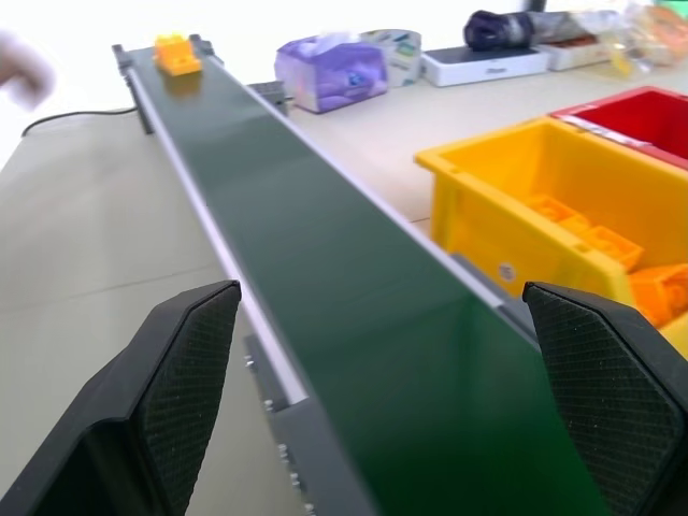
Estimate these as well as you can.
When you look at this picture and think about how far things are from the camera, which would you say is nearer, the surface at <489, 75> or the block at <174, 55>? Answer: The block at <174, 55>.
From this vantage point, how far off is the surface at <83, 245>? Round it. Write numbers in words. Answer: Thirty-four centimetres.
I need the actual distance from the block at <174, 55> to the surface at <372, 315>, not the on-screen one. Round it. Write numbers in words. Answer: Forty-three centimetres.
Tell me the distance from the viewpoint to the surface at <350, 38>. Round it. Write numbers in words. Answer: Fifty-six centimetres.
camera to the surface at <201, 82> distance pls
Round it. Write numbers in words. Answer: Forty-three centimetres.
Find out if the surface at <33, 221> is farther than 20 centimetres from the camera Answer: Yes.
